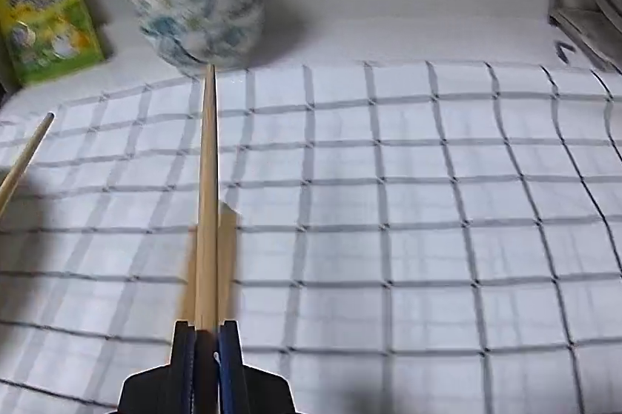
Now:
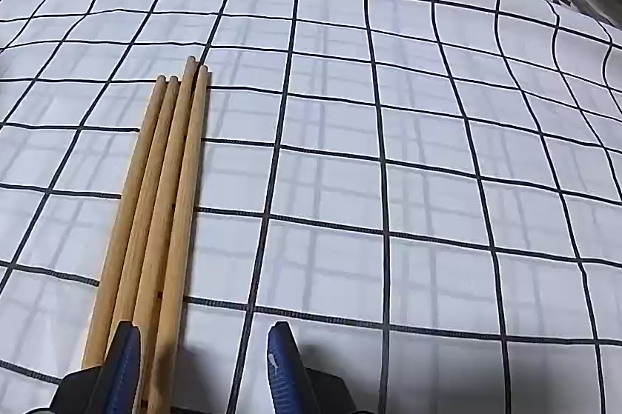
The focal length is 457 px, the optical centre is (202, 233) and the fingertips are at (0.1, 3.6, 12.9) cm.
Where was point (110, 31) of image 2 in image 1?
[148, 175]
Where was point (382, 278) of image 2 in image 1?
[383, 391]
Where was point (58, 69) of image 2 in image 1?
[108, 218]
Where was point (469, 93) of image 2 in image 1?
[470, 193]
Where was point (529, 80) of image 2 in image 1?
[530, 160]
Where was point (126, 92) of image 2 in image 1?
[170, 242]
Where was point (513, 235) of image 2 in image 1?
[506, 334]
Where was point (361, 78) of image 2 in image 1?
[369, 199]
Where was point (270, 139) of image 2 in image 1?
[292, 278]
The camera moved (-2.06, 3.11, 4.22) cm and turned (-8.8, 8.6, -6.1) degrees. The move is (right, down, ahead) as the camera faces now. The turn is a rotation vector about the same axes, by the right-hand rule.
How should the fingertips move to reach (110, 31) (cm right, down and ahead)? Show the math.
Same point in image 1: (148, 175)
Lens distortion: too large to triangulate
Estimated depth ≈ 26.6 cm
Right of the camera ≈ -5.8 cm
Down from the camera ≈ -12.9 cm
From the fingertips = (right, down, depth) - fingertips = (-5.8, -12.9, 26.6) - (0.1, 3.6, 12.9) = (-5.9, -16.5, 13.7) cm
Would closing now pinch that exact spot? no
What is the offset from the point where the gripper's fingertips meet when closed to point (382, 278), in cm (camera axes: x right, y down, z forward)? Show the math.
Same point in image 1: (383, 391)
Lens distortion: too large to triangulate
Estimated depth ≈ 15.5 cm
Right of the camera ≈ 6.5 cm
Down from the camera ≈ 1.6 cm
From the fingertips = (right, down, depth) - fingertips = (6.5, 1.6, 15.5) - (0.1, 3.6, 12.9) = (6.4, -2.0, 2.6) cm
Would closing now pinch that exact spot? no
